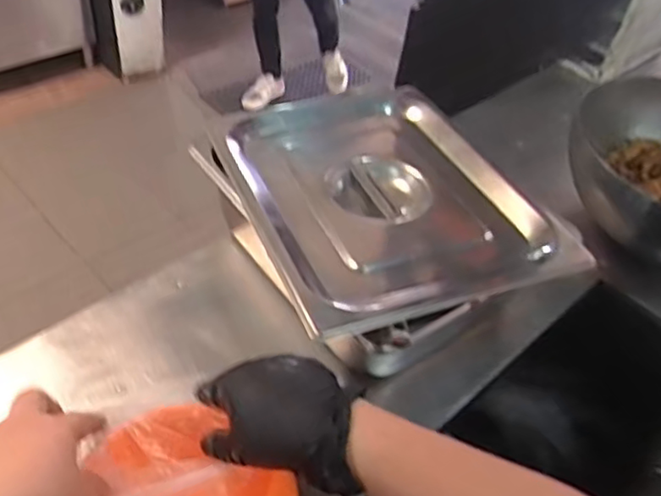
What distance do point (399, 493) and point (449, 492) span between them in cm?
2.9

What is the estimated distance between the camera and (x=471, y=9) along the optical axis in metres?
1.24

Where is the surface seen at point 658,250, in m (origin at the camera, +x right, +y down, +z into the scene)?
(0.354, 0.002, 0.699)

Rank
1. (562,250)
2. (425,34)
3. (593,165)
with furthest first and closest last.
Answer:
1. (425,34)
2. (593,165)
3. (562,250)

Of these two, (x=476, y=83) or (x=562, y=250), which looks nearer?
(x=562, y=250)

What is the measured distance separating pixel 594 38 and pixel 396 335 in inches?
33.00

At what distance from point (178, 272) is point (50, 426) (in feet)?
0.88

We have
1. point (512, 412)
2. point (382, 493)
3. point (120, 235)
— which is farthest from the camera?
point (120, 235)

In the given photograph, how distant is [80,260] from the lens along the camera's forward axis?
2237 mm

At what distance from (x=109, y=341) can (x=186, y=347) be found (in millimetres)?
71

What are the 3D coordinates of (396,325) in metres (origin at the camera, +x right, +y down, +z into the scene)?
(0.050, 0.060, 0.492)

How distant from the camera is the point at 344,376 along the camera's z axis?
602 mm

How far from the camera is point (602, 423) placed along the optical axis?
1.18 metres

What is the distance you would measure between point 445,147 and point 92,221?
2.18 meters

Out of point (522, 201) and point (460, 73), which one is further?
point (460, 73)

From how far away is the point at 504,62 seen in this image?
1228 mm

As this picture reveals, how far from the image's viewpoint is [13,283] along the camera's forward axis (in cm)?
221.2

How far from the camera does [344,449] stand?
0.38m

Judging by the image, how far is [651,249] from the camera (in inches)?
27.78

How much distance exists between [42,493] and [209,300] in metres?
0.29

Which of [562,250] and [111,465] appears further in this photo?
[562,250]

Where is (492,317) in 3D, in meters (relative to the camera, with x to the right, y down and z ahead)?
(0.161, 0.070, 0.640)

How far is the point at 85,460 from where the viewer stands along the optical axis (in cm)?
45.2
